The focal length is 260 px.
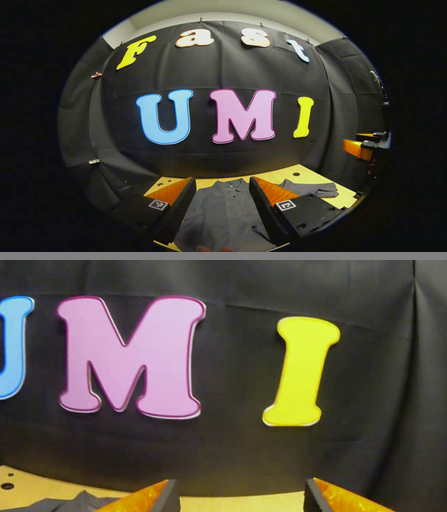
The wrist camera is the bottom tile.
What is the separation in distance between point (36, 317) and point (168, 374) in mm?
403

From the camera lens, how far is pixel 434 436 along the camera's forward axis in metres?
0.535

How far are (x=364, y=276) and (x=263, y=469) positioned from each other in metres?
0.720

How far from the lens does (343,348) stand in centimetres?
64.0

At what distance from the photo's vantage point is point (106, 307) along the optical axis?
52.8 centimetres

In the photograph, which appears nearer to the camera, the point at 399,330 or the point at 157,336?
the point at 157,336

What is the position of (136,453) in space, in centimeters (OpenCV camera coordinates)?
(-23.9, 21.1, 64.8)

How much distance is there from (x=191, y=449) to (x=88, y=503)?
14.43 inches

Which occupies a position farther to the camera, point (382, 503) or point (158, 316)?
point (382, 503)

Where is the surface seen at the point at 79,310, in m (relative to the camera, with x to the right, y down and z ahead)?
(-0.350, -0.199, 0.517)

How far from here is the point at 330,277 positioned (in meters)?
0.590

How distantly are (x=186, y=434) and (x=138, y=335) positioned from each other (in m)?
0.301

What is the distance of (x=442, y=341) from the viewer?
0.542 meters

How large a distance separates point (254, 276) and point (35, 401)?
69.4 centimetres

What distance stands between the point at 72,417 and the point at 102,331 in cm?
27.2

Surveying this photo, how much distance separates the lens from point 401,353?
0.675 m

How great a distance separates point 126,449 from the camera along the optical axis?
0.641 meters

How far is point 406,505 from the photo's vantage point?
1.800 ft

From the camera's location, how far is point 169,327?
0.553 m

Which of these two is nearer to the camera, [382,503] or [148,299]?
[148,299]

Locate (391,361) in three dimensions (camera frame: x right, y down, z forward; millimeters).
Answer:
(532, -82, 675)
